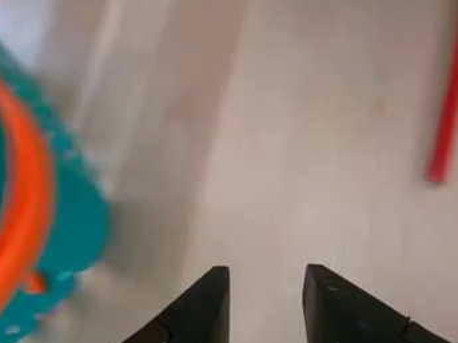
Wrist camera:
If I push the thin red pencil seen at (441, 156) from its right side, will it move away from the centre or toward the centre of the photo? Toward the centre.
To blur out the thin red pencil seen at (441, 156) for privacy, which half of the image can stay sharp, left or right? Left.
